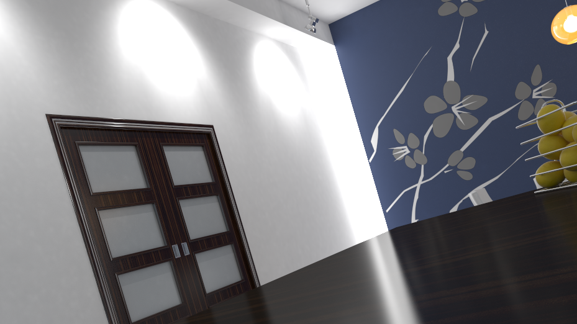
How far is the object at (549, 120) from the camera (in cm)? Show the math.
Edge pixels: (549, 104), (549, 132)
True size ≈ 5.4 cm
Size in pixels = 132 - 104 = 28 px
Focal length ≈ 550 px
Distance = focal length · true size / size in pixels = 550 · 5.4 / 28 = 106.1 cm
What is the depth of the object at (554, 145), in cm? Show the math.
Edge pixels: (538, 143), (568, 143)
True size ≈ 5.8 cm
Size in pixels = 568 - 538 = 30 px
Distance = focal length · true size / size in pixels = 550 · 5.8 / 30 = 106.3 cm
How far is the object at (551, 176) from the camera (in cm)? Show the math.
Edge pixels: (535, 176), (564, 176)
True size ≈ 5.8 cm
Size in pixels = 564 - 535 = 29 px
Distance = focal length · true size / size in pixels = 550 · 5.8 / 29 = 110.0 cm
